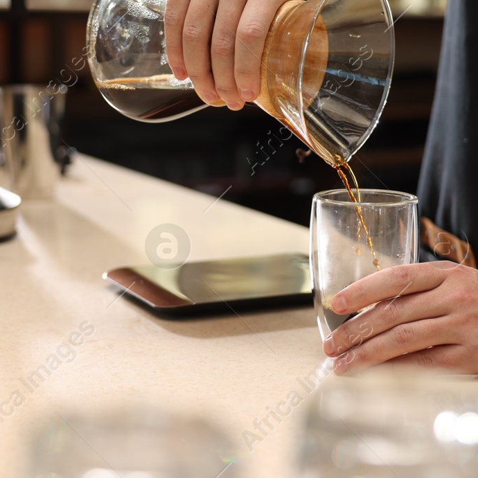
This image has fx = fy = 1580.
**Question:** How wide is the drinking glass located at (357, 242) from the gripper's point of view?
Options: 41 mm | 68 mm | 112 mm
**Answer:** 68 mm

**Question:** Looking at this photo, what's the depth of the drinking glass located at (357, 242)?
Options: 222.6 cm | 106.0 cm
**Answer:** 106.0 cm

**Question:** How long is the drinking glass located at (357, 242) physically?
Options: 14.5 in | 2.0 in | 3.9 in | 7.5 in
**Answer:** 3.9 in

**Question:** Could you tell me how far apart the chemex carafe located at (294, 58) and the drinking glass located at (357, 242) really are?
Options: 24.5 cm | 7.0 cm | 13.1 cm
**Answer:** 13.1 cm

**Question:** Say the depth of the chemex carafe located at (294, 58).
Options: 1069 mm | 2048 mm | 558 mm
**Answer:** 1069 mm

